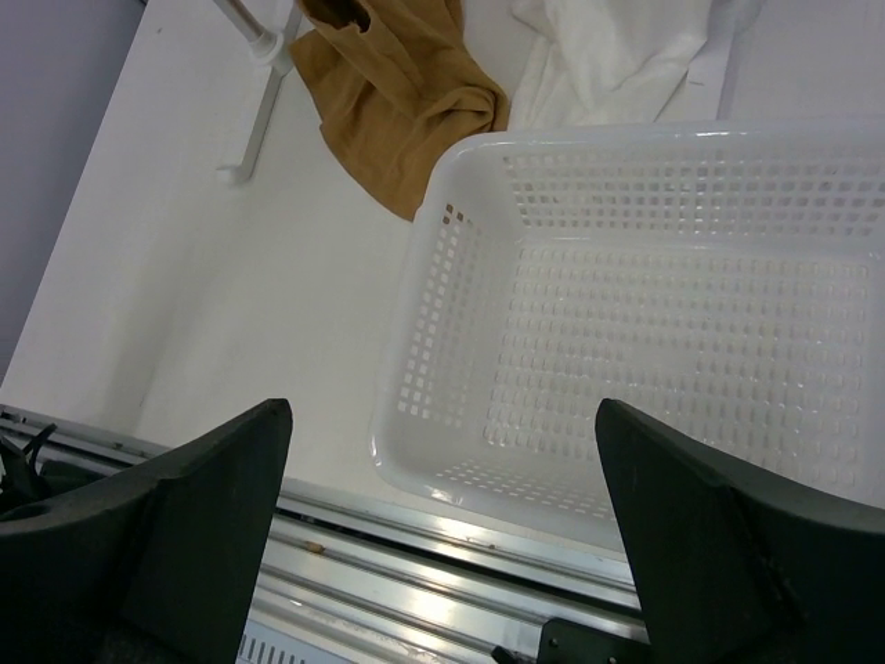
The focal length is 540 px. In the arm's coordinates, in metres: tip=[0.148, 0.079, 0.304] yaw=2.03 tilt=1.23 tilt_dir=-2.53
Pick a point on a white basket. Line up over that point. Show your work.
White basket: pixel (443, 318)
Spot straight below the gripper: (599, 478)
Offset right in the picture ≈ -0.096 m
Offset up in the picture ≈ 0.118 m
Picture right, in the arm's axes = (cos(yaw), sin(yaw)) = (cos(2.03), sin(2.03)) = (-0.443, 0.896)
Picture up, in the arm's axes = (-sin(yaw), cos(yaw)) = (-0.896, -0.443)
Move = offset right · picture right + offset up · picture up = -0.096 · (-0.443, 0.896) + 0.118 · (-0.896, -0.443) = (-0.063, -0.138) m
Target = tip + move = (0.148, 0.079) + (-0.063, -0.138) = (0.085, -0.059) m
Distance to move = √((-0.063)² + (-0.138)²) = 0.152 m
Lined up already (within 0.02 m)? 0.152 ≥ 0.02, so no
